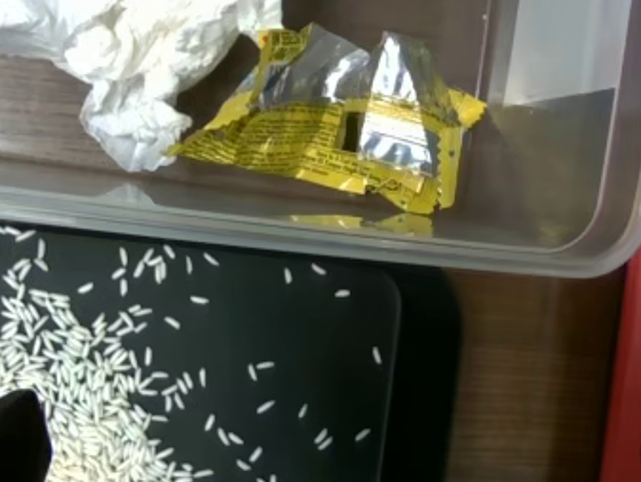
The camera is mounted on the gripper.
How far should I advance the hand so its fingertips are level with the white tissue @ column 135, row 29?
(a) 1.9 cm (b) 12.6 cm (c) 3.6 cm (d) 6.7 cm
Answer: (b)
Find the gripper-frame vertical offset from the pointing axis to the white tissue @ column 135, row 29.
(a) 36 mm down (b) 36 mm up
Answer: (b)
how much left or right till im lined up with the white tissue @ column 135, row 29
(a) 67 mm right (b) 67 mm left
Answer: (b)
